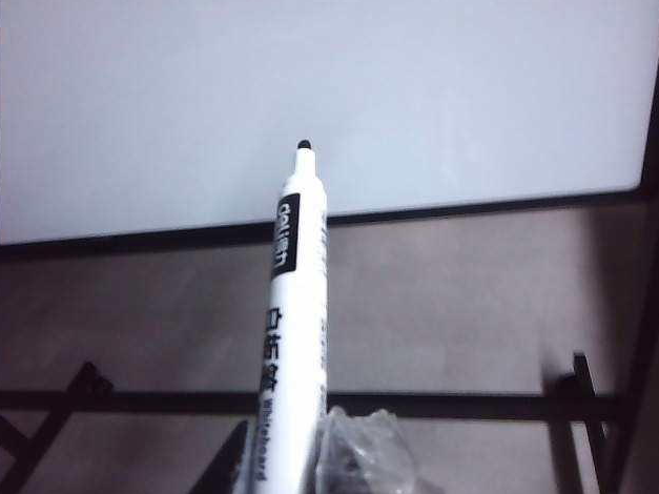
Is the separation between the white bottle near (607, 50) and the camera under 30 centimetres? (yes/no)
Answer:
Not in view.
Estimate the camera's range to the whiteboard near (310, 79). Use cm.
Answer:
42.0
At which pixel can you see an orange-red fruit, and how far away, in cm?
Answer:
Not in this picture.
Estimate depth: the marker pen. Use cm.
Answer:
10.5
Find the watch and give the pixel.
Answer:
Can't see any watch.
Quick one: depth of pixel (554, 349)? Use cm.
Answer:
108.2
